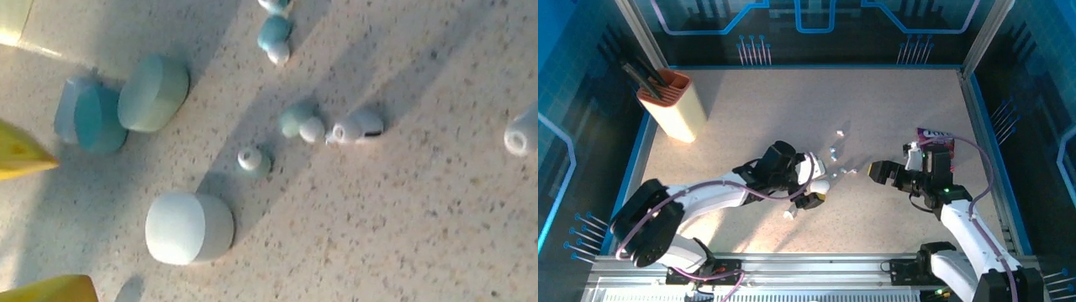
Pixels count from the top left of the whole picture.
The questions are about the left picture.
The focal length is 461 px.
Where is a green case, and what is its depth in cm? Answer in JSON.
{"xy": [153, 90], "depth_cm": 29.9}
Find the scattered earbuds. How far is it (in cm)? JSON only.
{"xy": [357, 126], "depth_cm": 20.3}
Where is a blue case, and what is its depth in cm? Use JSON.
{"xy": [88, 117], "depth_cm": 35.3}
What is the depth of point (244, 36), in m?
0.29
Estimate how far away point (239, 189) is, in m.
0.27
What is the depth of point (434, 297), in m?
0.18
